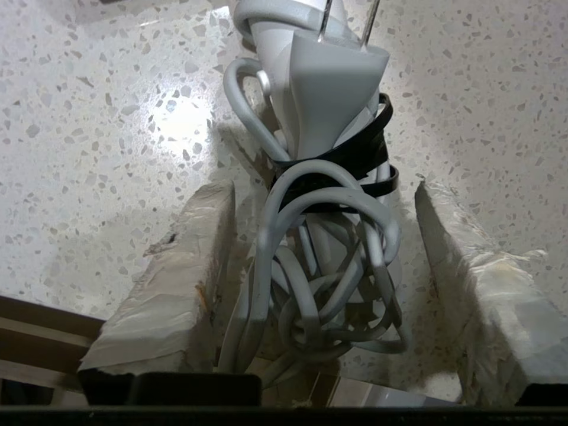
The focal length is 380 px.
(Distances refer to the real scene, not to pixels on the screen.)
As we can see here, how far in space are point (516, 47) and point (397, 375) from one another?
0.542 feet

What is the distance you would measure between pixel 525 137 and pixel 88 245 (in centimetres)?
21.1

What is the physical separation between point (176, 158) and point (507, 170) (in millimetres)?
158

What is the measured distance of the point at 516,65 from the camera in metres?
0.178

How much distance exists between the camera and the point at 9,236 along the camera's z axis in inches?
6.32

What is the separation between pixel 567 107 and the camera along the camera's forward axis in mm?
184

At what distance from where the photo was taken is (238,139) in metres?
0.168

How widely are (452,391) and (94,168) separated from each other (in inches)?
7.72

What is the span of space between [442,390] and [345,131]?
13.8 cm

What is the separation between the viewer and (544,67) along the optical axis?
18.0 cm

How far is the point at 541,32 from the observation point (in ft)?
0.582

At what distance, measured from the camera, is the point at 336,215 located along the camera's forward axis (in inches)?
4.99

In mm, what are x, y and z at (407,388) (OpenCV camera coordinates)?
(58, 83, 176)

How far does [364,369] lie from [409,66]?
0.138 m

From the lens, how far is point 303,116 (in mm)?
124

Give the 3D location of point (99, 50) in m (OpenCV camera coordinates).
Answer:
(-0.075, -0.066, 0.155)

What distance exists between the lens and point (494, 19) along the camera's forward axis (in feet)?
0.567

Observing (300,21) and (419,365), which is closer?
(300,21)

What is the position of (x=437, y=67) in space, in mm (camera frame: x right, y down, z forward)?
(71, -67, 173)

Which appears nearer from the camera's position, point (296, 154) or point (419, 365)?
point (296, 154)
